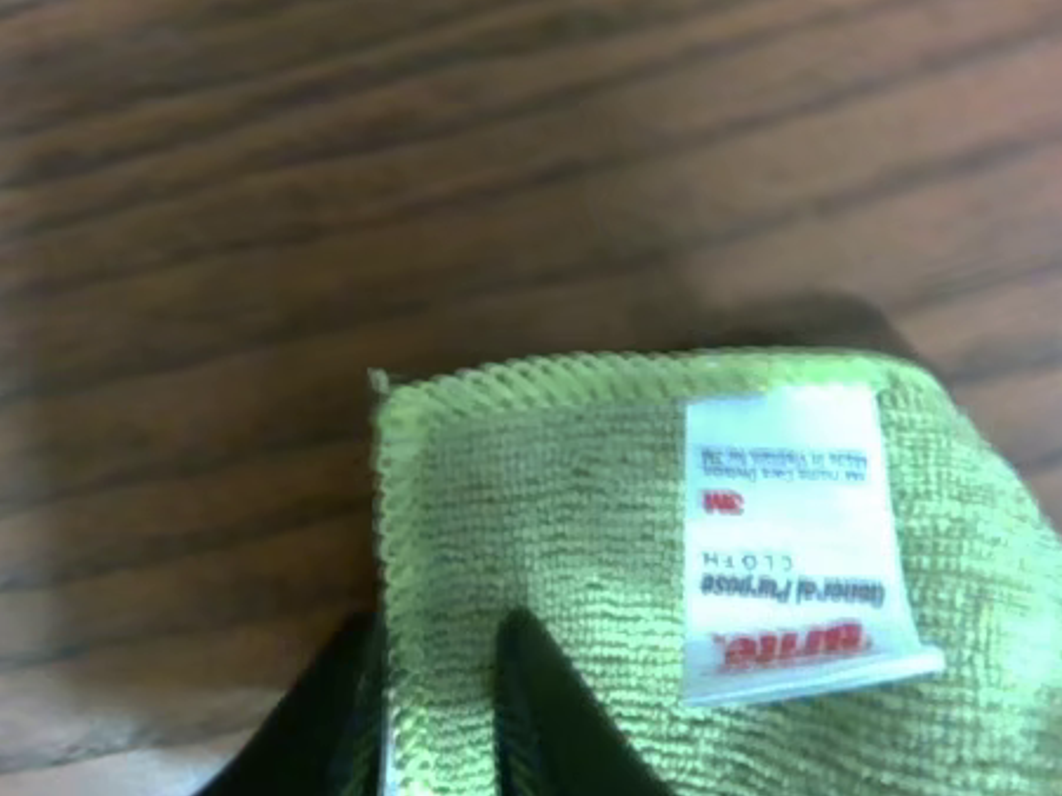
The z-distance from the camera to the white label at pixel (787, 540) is 9.0 cm.
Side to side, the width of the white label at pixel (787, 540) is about 2.5 cm.
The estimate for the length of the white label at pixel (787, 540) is 3.7 cm.
